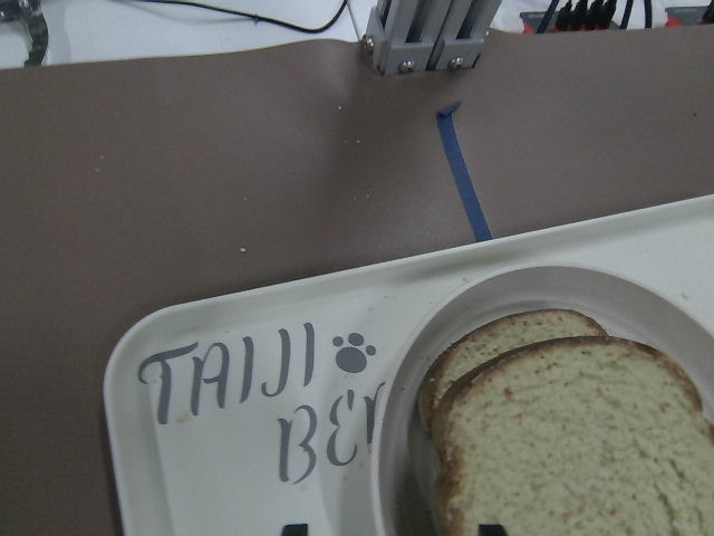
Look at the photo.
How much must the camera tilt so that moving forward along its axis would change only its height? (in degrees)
25 deg
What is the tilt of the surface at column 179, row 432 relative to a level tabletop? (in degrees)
1 deg
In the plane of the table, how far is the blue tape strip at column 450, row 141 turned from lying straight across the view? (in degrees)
81 deg
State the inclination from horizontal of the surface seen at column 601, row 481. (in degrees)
5 deg
